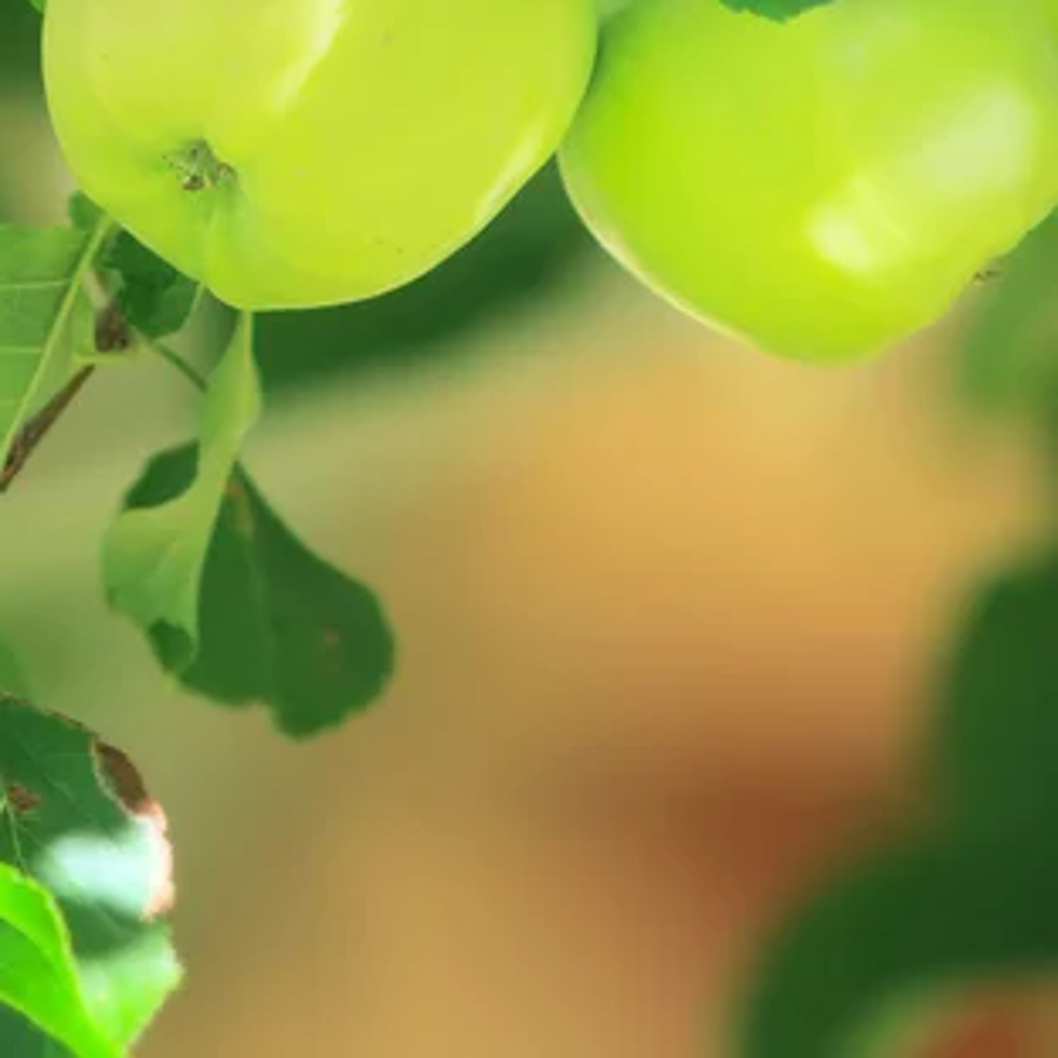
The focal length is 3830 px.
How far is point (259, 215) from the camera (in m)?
0.479
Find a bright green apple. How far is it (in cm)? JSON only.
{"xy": [317, 11], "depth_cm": 46.7}
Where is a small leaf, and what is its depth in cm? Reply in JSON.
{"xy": [8, 364], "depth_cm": 51.8}
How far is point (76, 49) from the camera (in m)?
0.482
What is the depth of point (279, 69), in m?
0.469
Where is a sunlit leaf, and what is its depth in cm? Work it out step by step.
Position in the image: (184, 520)
Endpoints: (144, 625), (249, 327)
Span in the image = sqrt((249 - 144)**2 + (625 - 327)**2) = 316 px
Real span ~ 4.5 cm
Depth = focal length * real span / span in the image = 3830 * 4.5 / 316 = 54.5 cm
